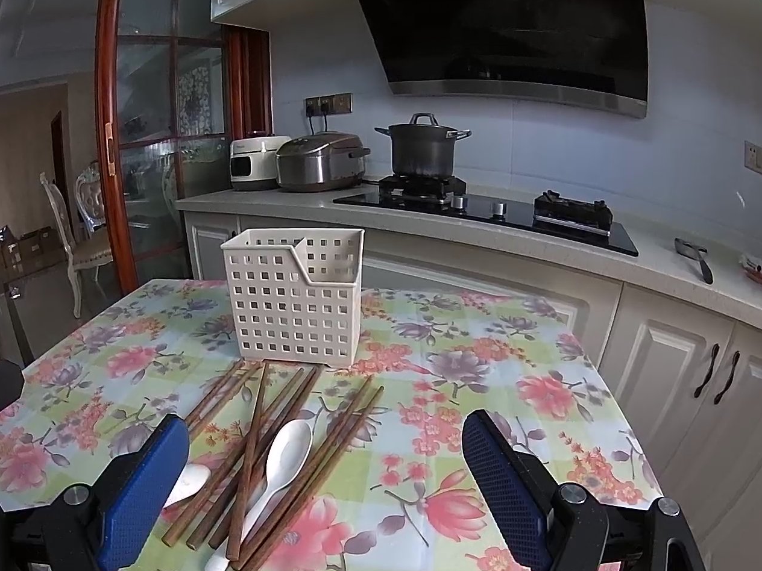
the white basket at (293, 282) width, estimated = 14.6 cm
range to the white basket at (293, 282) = 39.3 cm
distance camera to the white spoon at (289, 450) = 30.1 cm
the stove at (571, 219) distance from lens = 75.7 cm
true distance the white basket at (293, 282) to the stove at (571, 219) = 76.7 cm
